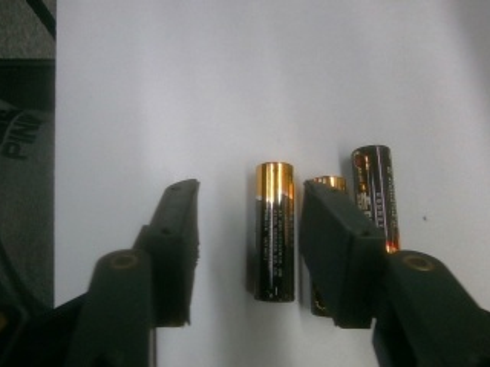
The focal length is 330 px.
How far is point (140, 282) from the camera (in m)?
0.062
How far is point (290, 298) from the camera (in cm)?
11.7
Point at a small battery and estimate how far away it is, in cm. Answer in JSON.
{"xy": [369, 156], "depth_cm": 12.4}
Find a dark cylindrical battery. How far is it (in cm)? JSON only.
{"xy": [276, 185], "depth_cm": 12.4}
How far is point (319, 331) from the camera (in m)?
0.120
